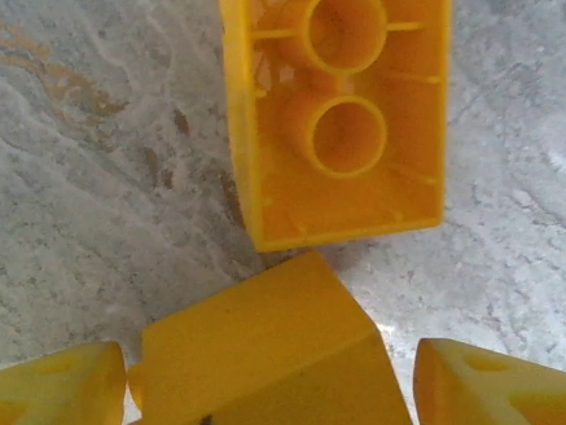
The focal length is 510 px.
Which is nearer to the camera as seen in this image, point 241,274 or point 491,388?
point 491,388

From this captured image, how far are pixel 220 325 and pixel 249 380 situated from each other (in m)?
0.016

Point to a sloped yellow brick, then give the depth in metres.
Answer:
[254,358], 0.081 metres

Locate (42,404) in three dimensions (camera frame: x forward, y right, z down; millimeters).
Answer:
(68, -32, 26)

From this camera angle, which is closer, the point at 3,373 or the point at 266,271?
the point at 3,373

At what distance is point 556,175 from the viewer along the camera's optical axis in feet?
0.381

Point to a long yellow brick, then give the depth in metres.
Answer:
(339, 60), 0.076 metres

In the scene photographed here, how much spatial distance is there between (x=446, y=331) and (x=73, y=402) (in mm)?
84

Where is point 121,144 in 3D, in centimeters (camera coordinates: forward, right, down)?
(9.0, -2.9, -1.2)

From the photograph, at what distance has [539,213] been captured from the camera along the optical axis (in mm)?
118

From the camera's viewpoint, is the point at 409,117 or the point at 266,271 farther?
the point at 266,271

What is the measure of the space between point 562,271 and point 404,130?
0.070m

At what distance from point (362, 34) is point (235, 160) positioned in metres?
0.029

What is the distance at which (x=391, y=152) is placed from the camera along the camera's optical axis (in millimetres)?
84

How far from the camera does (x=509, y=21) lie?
3.99 inches

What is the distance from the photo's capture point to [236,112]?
0.078m

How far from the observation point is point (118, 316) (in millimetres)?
100

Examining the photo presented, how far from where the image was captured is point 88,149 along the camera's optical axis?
0.291 feet

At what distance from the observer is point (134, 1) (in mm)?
83
